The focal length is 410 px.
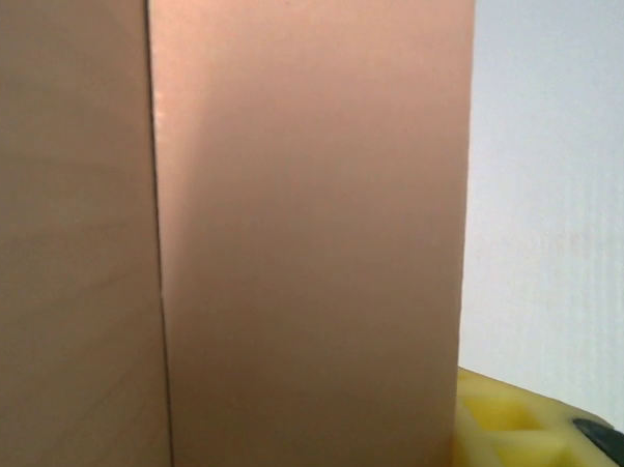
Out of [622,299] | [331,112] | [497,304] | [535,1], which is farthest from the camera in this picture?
[535,1]

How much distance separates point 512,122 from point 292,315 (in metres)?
0.247

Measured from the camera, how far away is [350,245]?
2.12 inches

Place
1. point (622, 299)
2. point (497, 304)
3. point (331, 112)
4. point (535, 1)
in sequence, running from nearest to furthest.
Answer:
point (331, 112) → point (622, 299) → point (497, 304) → point (535, 1)

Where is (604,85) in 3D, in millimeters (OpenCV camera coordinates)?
(165, -83, 229)

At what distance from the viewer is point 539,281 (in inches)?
8.76

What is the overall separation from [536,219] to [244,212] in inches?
8.81

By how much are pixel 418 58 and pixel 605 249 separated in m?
0.212

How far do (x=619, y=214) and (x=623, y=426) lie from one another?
0.102 metres

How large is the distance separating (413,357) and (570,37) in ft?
0.896

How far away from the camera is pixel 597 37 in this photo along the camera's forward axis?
0.237 metres

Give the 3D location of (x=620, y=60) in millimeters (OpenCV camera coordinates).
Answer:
(172, -97, 228)

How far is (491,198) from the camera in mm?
247

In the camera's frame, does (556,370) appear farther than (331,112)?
Yes

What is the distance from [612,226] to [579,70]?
3.76 inches

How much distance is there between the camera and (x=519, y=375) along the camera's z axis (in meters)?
0.216

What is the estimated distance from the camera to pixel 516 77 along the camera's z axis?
0.257 meters

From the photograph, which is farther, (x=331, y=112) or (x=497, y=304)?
(x=497, y=304)

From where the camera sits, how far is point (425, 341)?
5.6 cm

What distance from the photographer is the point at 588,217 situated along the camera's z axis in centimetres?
21.7

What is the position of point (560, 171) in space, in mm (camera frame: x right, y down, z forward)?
(140, -35, 230)

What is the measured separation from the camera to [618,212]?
21.1cm

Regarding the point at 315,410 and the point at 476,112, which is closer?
the point at 315,410
